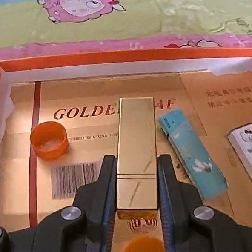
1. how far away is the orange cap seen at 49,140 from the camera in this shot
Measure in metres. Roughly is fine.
Close to 0.20 metres.
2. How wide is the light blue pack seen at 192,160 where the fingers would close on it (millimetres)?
Just about 22 millimetres.
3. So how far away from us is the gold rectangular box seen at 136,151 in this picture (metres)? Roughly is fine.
Maybe 0.12 metres.
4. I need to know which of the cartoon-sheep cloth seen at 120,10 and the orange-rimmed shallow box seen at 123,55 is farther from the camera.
That would be the cartoon-sheep cloth.
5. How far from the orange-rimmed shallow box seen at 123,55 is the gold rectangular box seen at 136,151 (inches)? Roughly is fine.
6 inches or so.
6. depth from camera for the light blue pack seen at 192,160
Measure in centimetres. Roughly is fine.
I'd estimate 19 centimetres.
